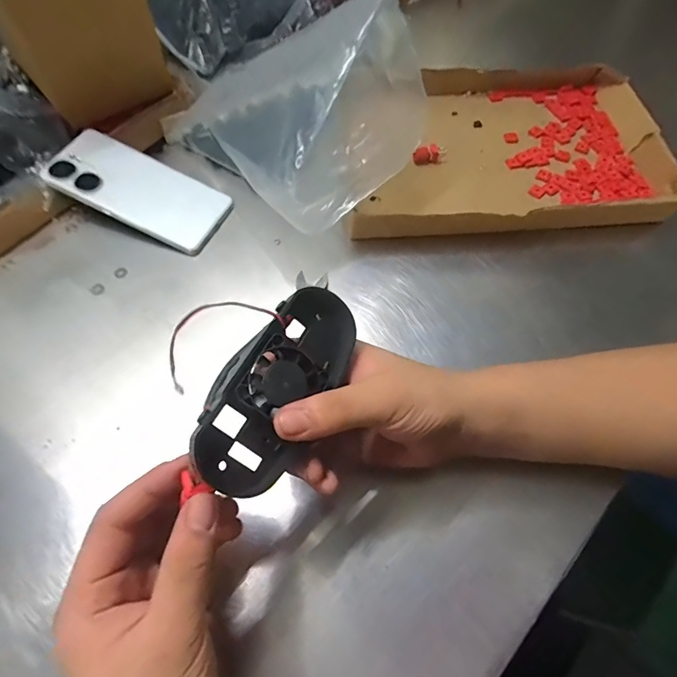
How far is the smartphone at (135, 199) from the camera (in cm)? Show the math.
Edge pixels: (59, 152), (216, 230)
True size across the view ≈ 16.6 cm
Size in the image = √((216 - 59)² + (230 - 152)²) = 175 px
Focal length ≈ 420 px
Depth = focal length · true size / size in the image = 420 · 16.6 / 175 = 39.8 cm
